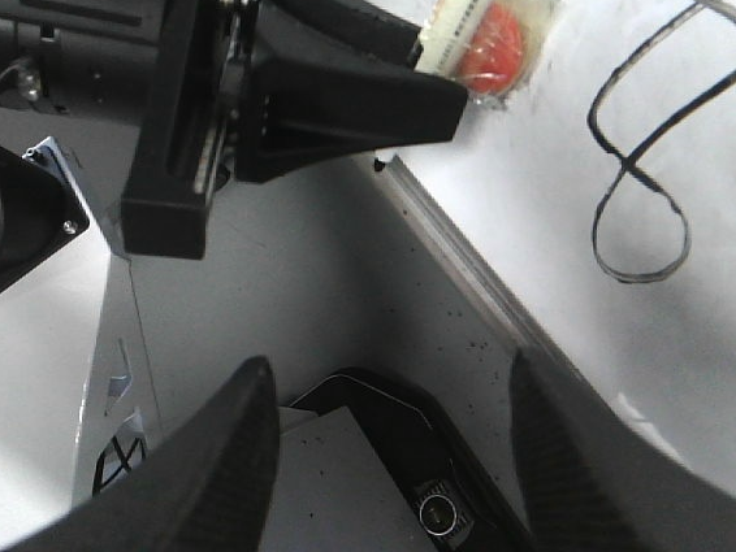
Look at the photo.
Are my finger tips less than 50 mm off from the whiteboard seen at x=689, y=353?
no
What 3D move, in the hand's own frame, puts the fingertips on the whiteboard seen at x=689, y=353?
right 90 mm / down 32 mm / forward 66 mm
